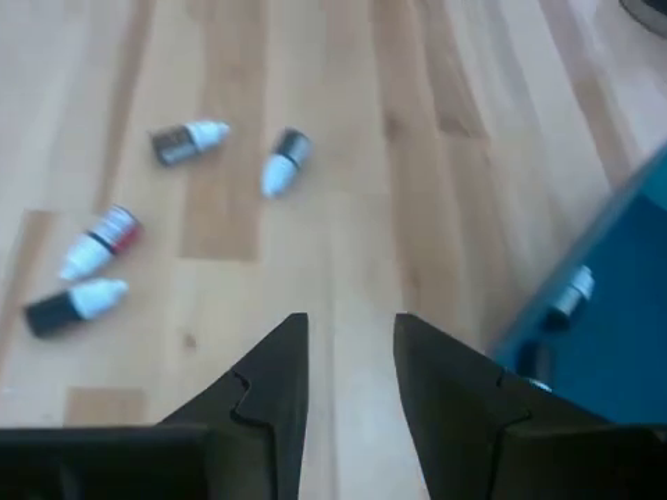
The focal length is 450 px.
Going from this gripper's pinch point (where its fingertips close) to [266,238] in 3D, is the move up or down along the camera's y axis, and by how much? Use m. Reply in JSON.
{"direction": "up", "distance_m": 0.026}

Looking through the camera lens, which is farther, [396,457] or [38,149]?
[38,149]

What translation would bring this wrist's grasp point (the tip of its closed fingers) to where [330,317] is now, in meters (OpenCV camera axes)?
(-0.007, 0.019, 0.149)

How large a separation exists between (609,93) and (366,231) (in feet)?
0.91

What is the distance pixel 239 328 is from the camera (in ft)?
0.80

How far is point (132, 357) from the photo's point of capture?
0.741 feet

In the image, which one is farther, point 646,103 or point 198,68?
point 646,103

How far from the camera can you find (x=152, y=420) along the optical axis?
215mm

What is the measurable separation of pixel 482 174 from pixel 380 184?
80 mm

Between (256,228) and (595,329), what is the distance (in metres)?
0.22

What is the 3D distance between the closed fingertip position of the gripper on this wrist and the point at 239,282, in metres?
0.16

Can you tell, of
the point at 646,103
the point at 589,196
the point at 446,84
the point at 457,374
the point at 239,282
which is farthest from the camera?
the point at 646,103

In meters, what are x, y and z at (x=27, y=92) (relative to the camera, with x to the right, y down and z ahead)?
(-0.204, -0.105, 0.287)

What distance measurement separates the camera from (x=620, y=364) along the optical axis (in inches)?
11.04

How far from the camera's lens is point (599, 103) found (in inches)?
15.63

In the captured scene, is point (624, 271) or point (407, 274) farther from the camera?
point (624, 271)

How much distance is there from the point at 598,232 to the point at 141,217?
263 mm

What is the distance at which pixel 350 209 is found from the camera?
11.63 inches

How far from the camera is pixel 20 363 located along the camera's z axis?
0.21 m

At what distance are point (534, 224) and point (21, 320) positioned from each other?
0.32m

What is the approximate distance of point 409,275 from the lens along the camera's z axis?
281 mm

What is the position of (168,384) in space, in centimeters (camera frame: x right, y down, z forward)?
(-8.4, 6.8, 22.4)

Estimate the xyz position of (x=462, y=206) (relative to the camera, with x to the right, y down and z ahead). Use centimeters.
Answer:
(8.7, -3.0, 31.5)

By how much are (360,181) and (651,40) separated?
0.36 metres

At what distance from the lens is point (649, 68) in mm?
435

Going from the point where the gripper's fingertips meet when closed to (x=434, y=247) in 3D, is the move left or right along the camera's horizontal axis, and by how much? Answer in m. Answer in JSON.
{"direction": "right", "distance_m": 0.060}

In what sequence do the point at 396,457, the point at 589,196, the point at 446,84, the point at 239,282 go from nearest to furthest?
the point at 396,457, the point at 239,282, the point at 589,196, the point at 446,84
